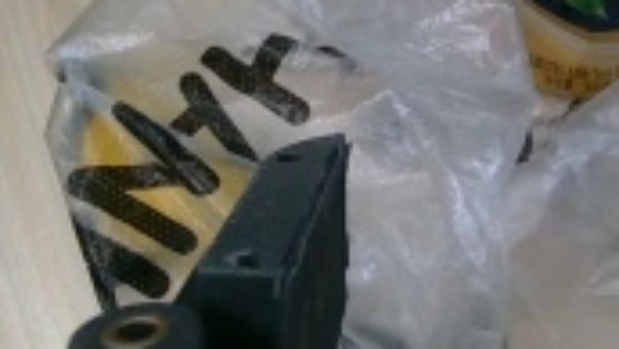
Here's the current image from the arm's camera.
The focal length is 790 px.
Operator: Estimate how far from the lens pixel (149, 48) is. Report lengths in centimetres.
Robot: approximately 17.0cm
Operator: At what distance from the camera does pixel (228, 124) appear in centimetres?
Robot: approximately 16.3cm
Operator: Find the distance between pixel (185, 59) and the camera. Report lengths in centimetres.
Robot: approximately 16.9cm
